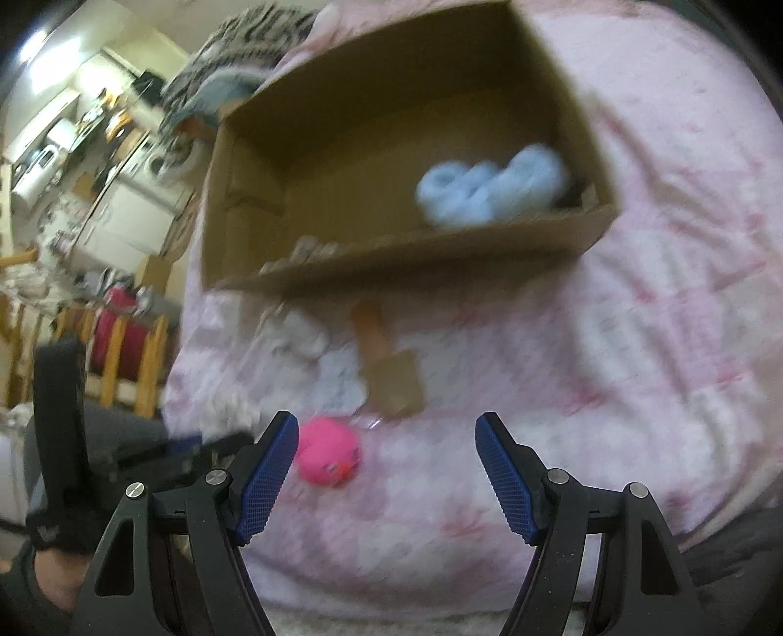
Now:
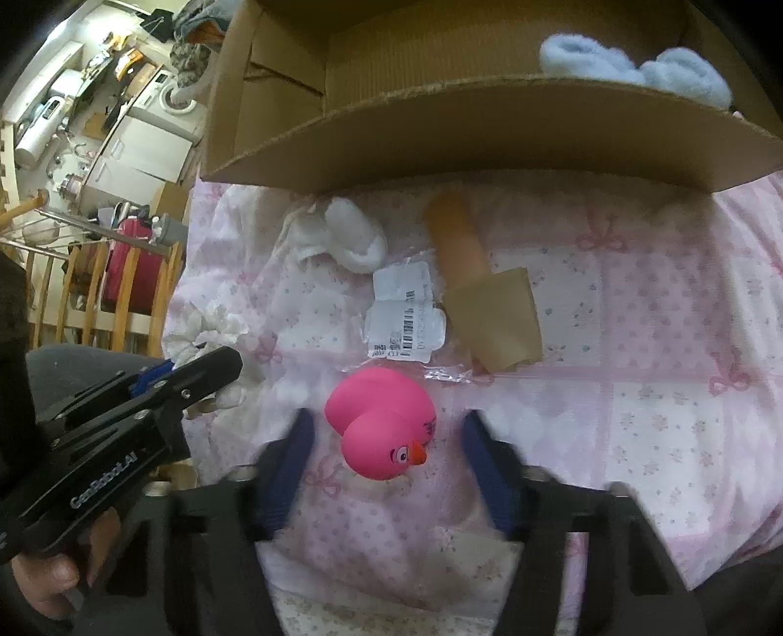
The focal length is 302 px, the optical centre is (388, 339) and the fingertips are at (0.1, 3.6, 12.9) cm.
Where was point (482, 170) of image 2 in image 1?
[390, 279]
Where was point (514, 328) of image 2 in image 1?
[401, 389]
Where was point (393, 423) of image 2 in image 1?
[329, 452]
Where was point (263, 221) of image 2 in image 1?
[244, 315]
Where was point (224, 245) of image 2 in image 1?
[214, 332]
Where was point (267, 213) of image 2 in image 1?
[248, 309]
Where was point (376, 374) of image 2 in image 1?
[319, 422]
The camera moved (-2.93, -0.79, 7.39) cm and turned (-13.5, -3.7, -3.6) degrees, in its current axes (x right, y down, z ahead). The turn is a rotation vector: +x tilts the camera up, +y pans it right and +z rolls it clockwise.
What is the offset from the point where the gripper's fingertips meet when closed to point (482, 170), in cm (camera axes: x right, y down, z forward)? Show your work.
Match in image 1: (390, 279)
Lens distortion: too large to triangulate
Depth by eye: about 13.7 cm
Right of the camera: about 5.0 cm
Down from the camera: about -9.0 cm
From the fingertips = (right, down, depth) - fingertips = (5.0, -9.0, 13.7) - (0.1, 3.6, 12.9) = (4.9, -12.6, 0.8) cm
Between the fingers? no
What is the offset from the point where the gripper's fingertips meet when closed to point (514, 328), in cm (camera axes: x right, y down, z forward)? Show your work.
Match in image 1: (401, 389)
Lens distortion: too large to triangulate
Depth by eye: about 11.6 cm
Right of the camera: about 5.1 cm
Down from the camera: about -0.5 cm
From the fingertips = (right, down, depth) - fingertips = (5.1, -0.5, 11.6) - (0.1, 3.6, 12.9) = (5.0, -4.1, -1.3) cm
Between the fingers? no
